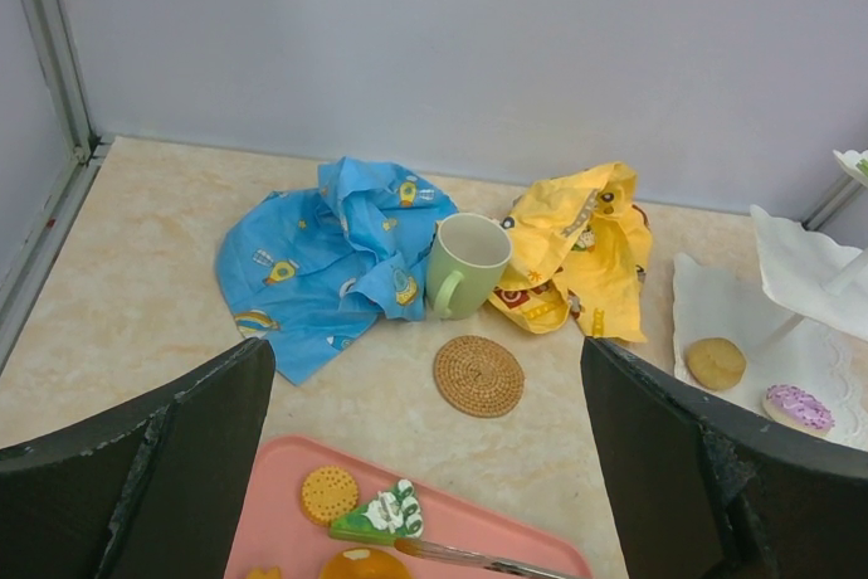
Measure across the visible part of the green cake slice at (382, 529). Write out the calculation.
Real size ≈ 3.5 cm
Opposite edges: (367, 504), (392, 544)
Size in the image = √((392 - 367)² + (544 - 504)²) = 47 px
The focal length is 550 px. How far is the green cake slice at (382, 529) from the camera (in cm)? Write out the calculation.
Distance = focal length · real size / size in the image = 550 · 3.5 / 47 = 41.0 cm
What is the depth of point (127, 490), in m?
0.078
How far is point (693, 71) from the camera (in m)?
0.744
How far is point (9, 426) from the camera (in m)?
0.440
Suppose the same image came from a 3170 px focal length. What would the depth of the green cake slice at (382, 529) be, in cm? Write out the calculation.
Distance = focal length · real size / size in the image = 3170 · 3.5 / 47 = 236.1 cm
